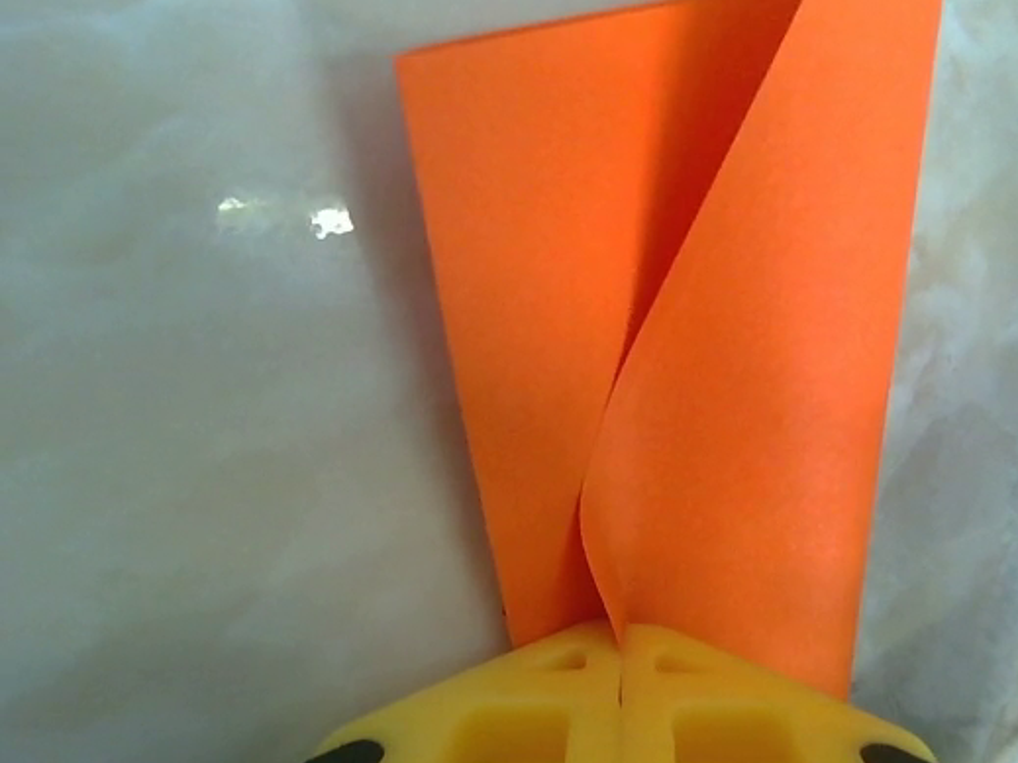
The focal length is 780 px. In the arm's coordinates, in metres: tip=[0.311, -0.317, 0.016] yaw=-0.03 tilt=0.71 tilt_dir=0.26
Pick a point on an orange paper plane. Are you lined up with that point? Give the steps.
Orange paper plane: pixel (756, 395)
Going straight down, the gripper lands at: (610, 652)
Gap right in the picture ≈ 0.015 m
Gap up in the picture ≈ 0.031 m
Picture right, in the arm's axes = (cos(yaw), sin(yaw)) = (cos(-0.03), sin(-0.03)) = (1.000, -0.030)
Picture up, in the arm's axes = (-sin(yaw), cos(yaw)) = (0.030, 1.000)
Move = gap right × picture right + gap up × picture up = 0.015 × (1.000, -0.030) + 0.031 × (0.030, 1.000) = (0.016, 0.031) m
Target = tip + move = (0.311, -0.317) + (0.016, 0.031) = (0.327, -0.286) m
Distance to move = √(0.016² + 0.031²) = 0.035 m
Lined up (within 0.02 m)? 0.035 ≥ 0.02, so no
